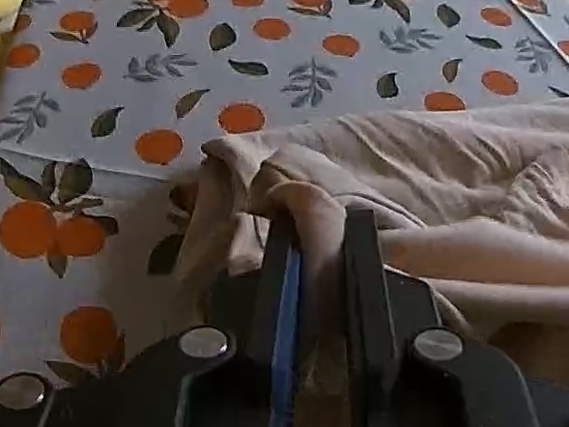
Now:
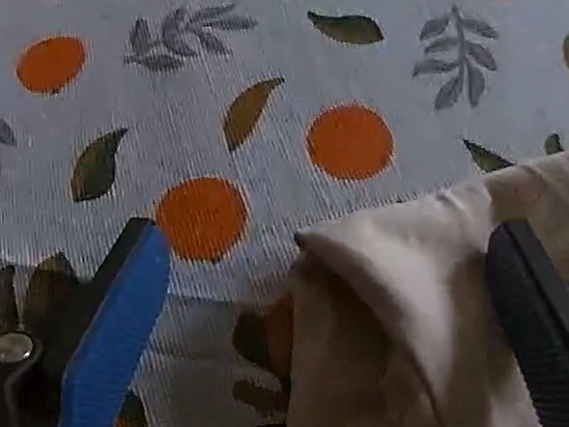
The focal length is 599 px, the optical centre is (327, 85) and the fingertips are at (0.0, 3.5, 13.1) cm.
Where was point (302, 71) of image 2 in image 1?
[220, 86]
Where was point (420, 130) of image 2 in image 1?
[281, 115]
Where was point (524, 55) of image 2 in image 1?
[349, 85]
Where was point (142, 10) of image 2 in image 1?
[135, 53]
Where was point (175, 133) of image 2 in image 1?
[149, 110]
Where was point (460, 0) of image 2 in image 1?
[317, 57]
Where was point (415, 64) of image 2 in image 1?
[284, 86]
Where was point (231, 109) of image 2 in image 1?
[180, 101]
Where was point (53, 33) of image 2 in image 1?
[82, 61]
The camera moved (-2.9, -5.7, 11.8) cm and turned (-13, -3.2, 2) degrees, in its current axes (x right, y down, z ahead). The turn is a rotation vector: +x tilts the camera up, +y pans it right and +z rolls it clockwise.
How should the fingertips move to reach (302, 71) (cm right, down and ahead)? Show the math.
Match in image 1: (220, 86)
Lens distortion: small
Corrected for the turn = (220, 86) rotated by (13, 3.2, -2) degrees = (250, -48)
Shift in y = -48 - 71 = -119 px
Pixels from centre = -48 - 85 = -133 px
Depth = (focal length · move down - pixels from centre · move ahead) / shift = (599 · (-5.7) - (-133) · 11.8) / (-119) = (-3414.3 - (-1569.4)) / (-119) = -1844.9 / (-119) = 15.5 cm
Right of the camera = (x - centre x) · depth / focal length = (302 - 327) · 15.5 / 599 = -0.6 cm
Down from the camera = (y - centre y) · depth / focal length = (71 - 85) · 15.5 / 599 = -0.4 cm
From the fingertips = (right, down, depth) - fingertips = (-0.6, -0.4, 15.5) - (0.0, 3.5, 13.1) = (-0.6, -3.9, 2.4) cm
Between the fingers? no
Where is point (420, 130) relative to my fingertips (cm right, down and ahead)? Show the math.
Match in image 1: (281, 115)
Lens distortion: small
Corrected for the turn = (281, 115) rotated by (13, 3.2, -2) degrees = (313, -21)
Shift in y = -21 - 130 = -151 px
Pixels from centre = -21 - 85 = -106 px
Depth = (focal length · move down - pixels from centre · move ahead) / shift = (599 · (-5.7) - (-106) · 11.8) / (-151) = (-3414.3 - (-1250.8)) / (-151) = -2163.5 / (-151) = 14.3 cm
Right of the camera = (x - centre x) · depth / focal length = (420 - 327) · 14.3 / 599 = 2.2 cm
Down from the camera = (y - centre y) · depth / focal length = (130 - 85) · 14.3 / 599 = 1.1 cm
From the fingertips = (right, down, depth) - fingertips = (2.2, 1.1, 14.3) - (0.0, 3.5, 13.1) = (2.2, -2.4, 1.2) cm
Between the fingers? no
